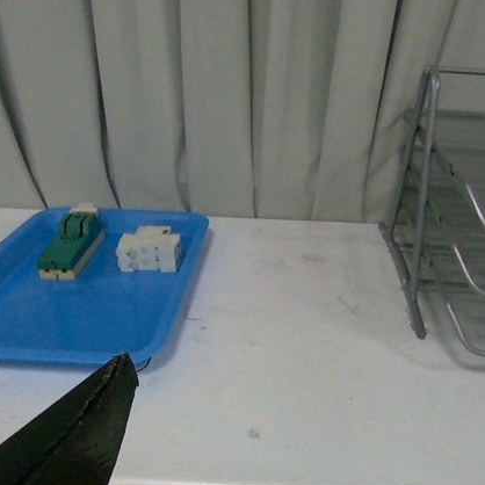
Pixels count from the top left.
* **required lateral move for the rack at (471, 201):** Right
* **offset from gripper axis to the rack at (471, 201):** 6.3 inches right; 3.2 inches down
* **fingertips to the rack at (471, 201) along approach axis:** 11.5 inches
